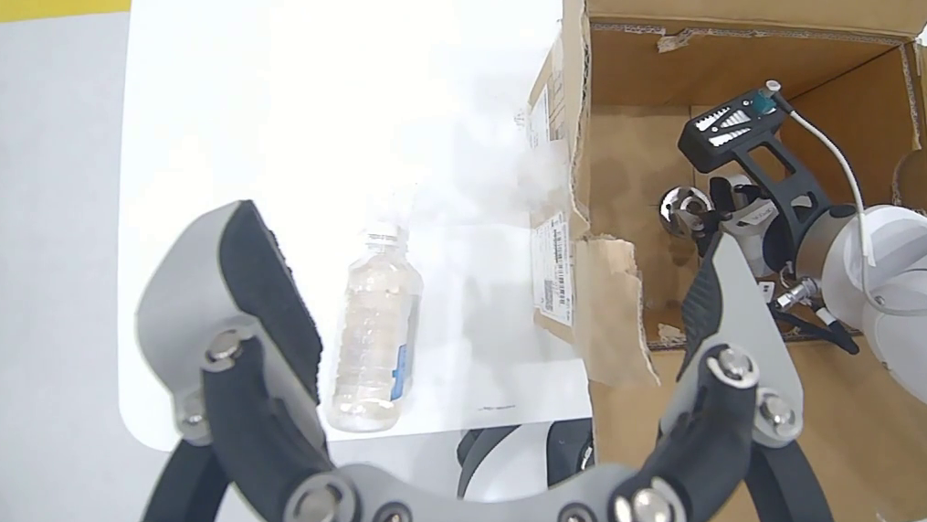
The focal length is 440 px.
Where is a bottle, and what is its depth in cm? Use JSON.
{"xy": [381, 311], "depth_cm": 40.1}
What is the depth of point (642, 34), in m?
0.32
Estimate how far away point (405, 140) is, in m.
0.42
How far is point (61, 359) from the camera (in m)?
0.88
